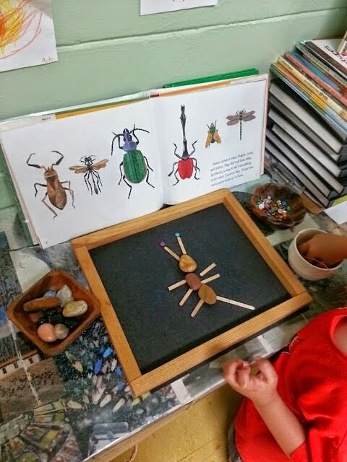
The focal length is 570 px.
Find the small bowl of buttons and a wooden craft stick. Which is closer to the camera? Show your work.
Small bowl of buttons: pixel (277, 206), depth ≈ 130.8 cm
Wooden craft stick: pixel (235, 302), depth ≈ 115.7 cm
Comparison: 115.7 < 130.8
Closer to the camera: wooden craft stick
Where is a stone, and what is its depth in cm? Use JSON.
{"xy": [41, 304], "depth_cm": 105.0}
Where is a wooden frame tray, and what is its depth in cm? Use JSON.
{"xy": [212, 343], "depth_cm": 108.7}
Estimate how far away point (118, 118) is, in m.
1.13
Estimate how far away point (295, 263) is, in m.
1.20
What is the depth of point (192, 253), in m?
1.23
